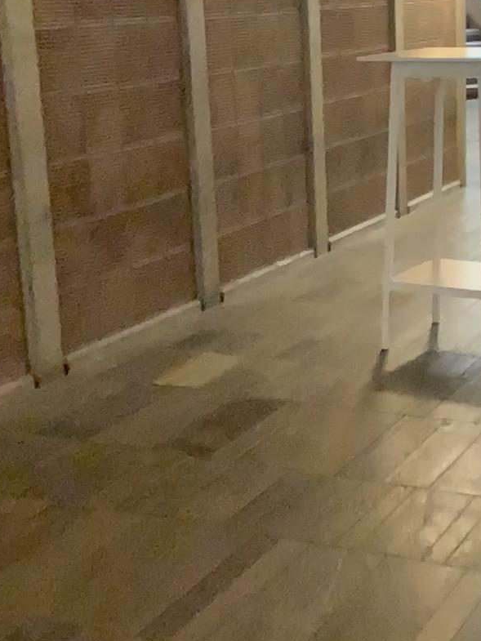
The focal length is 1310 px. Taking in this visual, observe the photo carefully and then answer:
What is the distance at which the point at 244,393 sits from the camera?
15.4 feet

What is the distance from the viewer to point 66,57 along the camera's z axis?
16.4 feet

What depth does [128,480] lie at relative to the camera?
4.00m

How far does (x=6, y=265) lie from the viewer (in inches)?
189

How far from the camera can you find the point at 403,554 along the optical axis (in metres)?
3.41

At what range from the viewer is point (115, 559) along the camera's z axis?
3469 millimetres

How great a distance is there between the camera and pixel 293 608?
315cm
